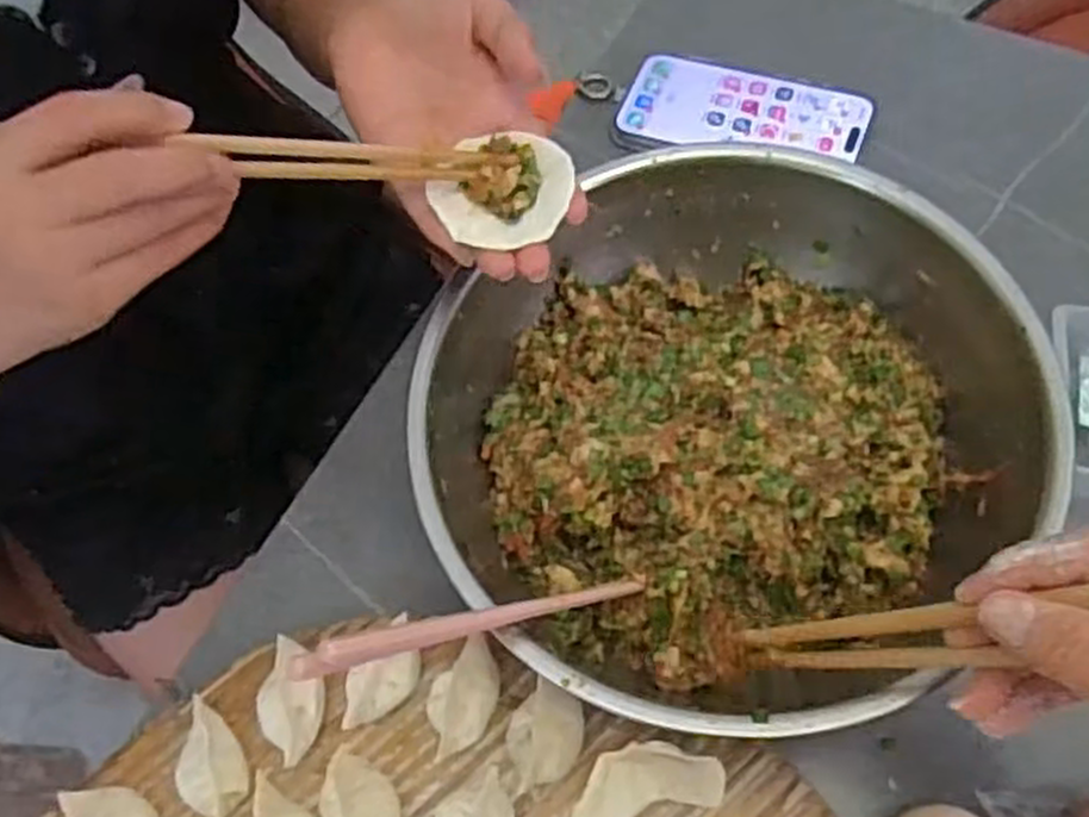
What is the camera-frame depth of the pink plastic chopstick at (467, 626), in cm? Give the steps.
Opposite edges: (288, 668), (641, 581)
Physical size across the line of sight ≈ 13.1 cm
Apparent size = sqrt((641 - 288)^2 + (668 - 581)^2) = 364 px
Focal length ≈ 930 px
Distance = focal length * physical size / apparent size = 930 * 13.1 / 364 = 33.5 cm
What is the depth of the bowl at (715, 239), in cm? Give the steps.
Opposite edges: (408, 441), (1076, 441)
Physical size across the line of sight ≈ 30.9 cm
Apparent size = 1076 - 408 = 668 px
Distance = focal length * physical size / apparent size = 930 * 30.9 / 668 = 43.0 cm
